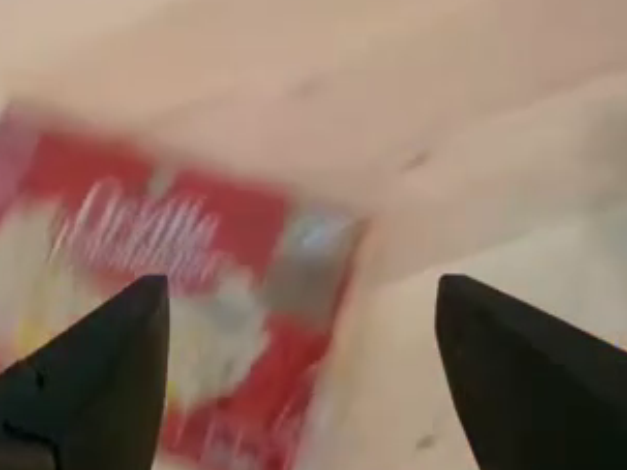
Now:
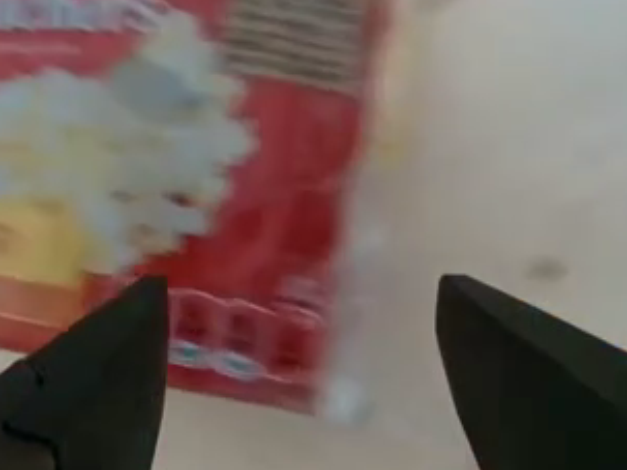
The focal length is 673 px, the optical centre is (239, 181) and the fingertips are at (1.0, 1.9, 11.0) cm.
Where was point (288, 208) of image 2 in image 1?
[285, 382]
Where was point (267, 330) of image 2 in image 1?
[266, 446]
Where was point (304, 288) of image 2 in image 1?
[288, 428]
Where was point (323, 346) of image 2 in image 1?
[293, 463]
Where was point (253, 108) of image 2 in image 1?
[273, 326]
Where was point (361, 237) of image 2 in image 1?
[326, 405]
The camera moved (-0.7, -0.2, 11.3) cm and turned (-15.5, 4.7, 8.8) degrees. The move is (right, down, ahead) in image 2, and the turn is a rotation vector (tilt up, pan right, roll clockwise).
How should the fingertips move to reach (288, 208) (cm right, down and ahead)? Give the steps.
In image 1: (285, 382)
Lens distortion: small
Without the rotation = (285, 382) rotated by (15.5, -4.7, -8.8) degrees = (244, 190)
Disparity in x = 244 − 288 = -44 px
Pixels from centre = 244 − 239 = 5 px
Depth = (focal length × move right − pixels from centre × move ahead) / disparity = (673 × (-0.7) − 5 × 11.3) / (-44) = (-471.1 − 56.5) / (-44) = -527.6 / (-44) = 12.0 cm
Right of the camera = (x − centre x) × depth / focal length = (288 − 239) × 12.0 / 673 = 0.9 cm
Down from the camera = (y − centre y) × depth / focal length = (208 − 181) × 12.0 / 673 = 0.5 cm
Offset = (right, down, depth) − fingertips = (0.9, 0.5, 12.0) − (1.0, 1.9, 11.0) = (-0.1, -1.4, 1.0) cm
Between the fingers? maybe
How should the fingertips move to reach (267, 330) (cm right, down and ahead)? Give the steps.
In image 1: (266, 446)
Lens distortion: small
Without the rotation = (266, 446) rotated by (15.5, -4.7, -8.8) degrees = (235, 249)
Disparity in y = 249 − 330 = -81 px
Pixels from centre = 249 − 181 = 68 px
Depth = (focal length × move down − pixels from centre × move ahead) / disparity = (673 × (-0.2) − 68 × 11.3) / (-81) = (-134.6 − 768.4) / (-81) = -903 / (-81) = 11.1 cm
Right of the camera = (x − centre x) × depth / focal length = (267 − 239) × 11.1 / 673 = 0.5 cm
Down from the camera = (y − centre y) × depth / focal length = (330 − 181) × 11.1 / 673 = 2.5 cm
Offset = (right, down, depth) − fingertips = (0.5, 2.5, 11.1) − (1.0, 1.9, 11.0) = (-0.5, 0.6, 0.1) cm
Between the fingers? yes
